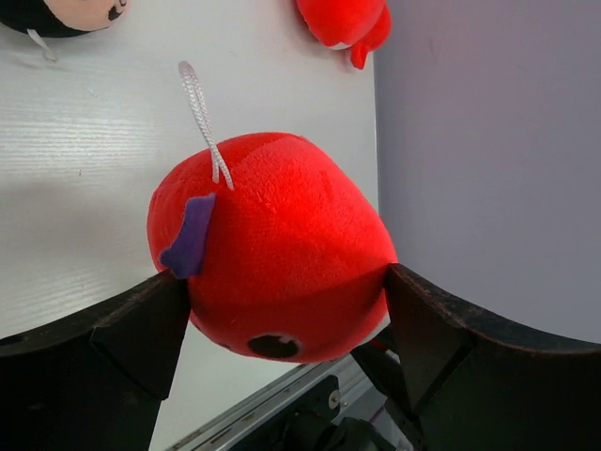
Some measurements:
- grip width for the bright red stuffed toy @ (283, 251) (cm): 9.7
- camera range to the bright red stuffed toy @ (283, 251) (cm): 12.5
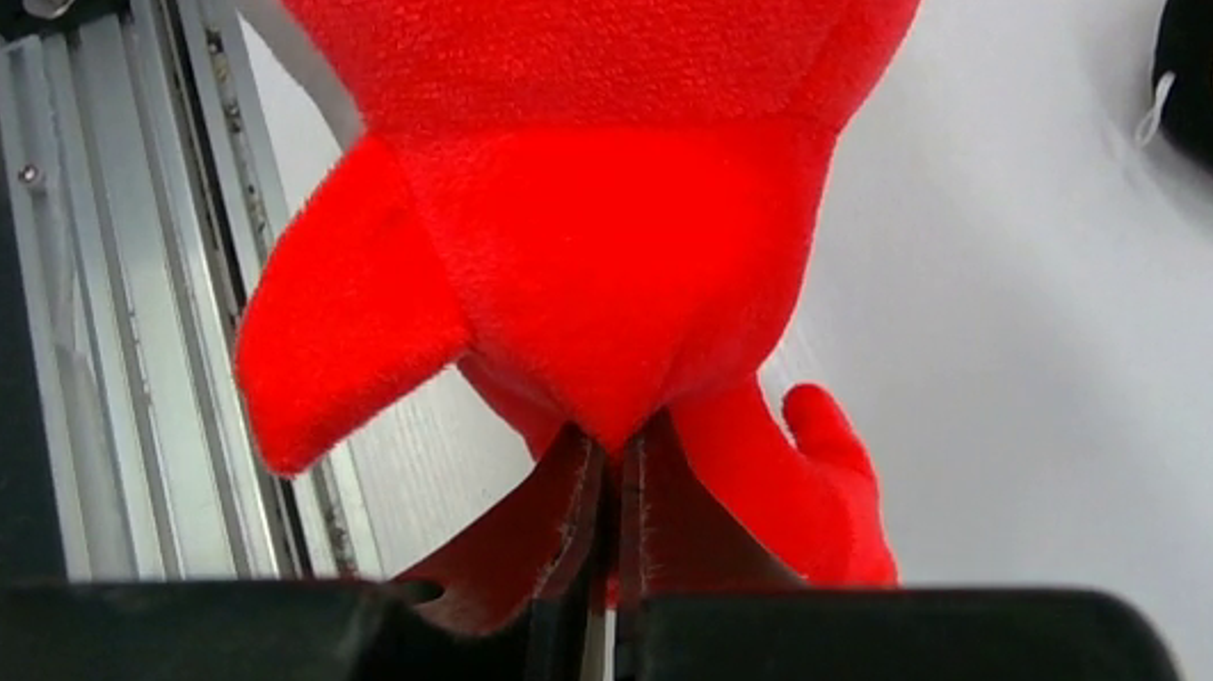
- grip width for the tail fin @ (355, 318) (cm): 3.1
- camera range to the tail fin @ (355, 318) (cm): 12.2
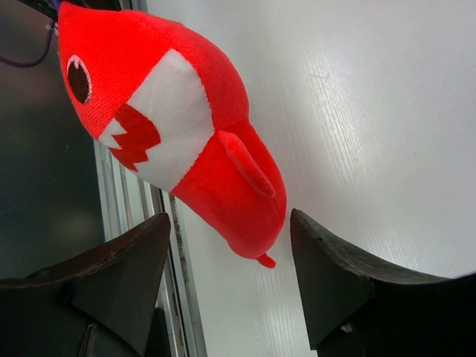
- grip width for the plush toy (cm): 8.6
- camera range to the plush toy (cm): 14.4
